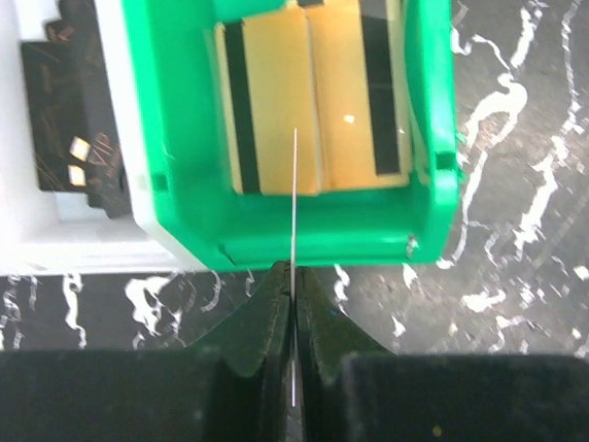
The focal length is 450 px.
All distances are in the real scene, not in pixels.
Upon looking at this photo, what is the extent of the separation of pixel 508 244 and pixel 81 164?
0.24 metres

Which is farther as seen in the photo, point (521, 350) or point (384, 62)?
point (521, 350)

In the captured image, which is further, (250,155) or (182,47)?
(250,155)

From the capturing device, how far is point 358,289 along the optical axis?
0.856 ft

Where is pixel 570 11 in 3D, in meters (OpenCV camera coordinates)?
(0.131, -0.099, 0.207)

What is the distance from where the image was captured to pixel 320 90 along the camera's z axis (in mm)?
220

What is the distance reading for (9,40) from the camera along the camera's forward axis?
252 mm

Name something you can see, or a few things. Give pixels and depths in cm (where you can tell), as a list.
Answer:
- green bin (180,125): 19.3 cm
- dark card (67,104): 25.4 cm
- thin credit card (295,207)

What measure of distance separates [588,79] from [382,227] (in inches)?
4.88

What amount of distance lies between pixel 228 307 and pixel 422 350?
121 mm

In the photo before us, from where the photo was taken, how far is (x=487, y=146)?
228mm

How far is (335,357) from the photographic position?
76mm

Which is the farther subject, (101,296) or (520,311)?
(101,296)

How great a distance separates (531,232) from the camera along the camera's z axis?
0.23m

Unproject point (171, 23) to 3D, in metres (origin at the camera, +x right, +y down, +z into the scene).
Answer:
(-0.052, -0.084, 0.189)

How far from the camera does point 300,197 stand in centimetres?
24.3

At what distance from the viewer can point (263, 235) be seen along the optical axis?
0.22 m

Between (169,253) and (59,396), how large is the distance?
20.7cm
